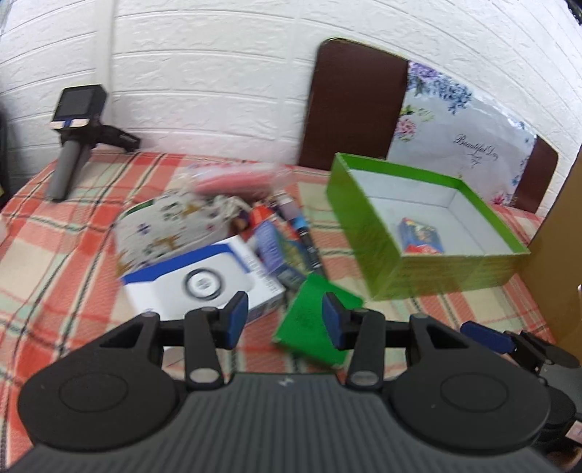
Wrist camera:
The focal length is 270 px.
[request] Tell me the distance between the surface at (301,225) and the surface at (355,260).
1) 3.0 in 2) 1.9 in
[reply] 1
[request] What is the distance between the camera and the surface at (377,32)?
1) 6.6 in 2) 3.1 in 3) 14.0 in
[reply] 3
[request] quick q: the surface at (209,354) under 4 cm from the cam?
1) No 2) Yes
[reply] 1
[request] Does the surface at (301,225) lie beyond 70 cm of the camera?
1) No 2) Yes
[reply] 1
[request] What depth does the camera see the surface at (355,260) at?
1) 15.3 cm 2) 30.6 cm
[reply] 2
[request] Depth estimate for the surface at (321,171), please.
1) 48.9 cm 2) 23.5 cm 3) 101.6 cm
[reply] 1
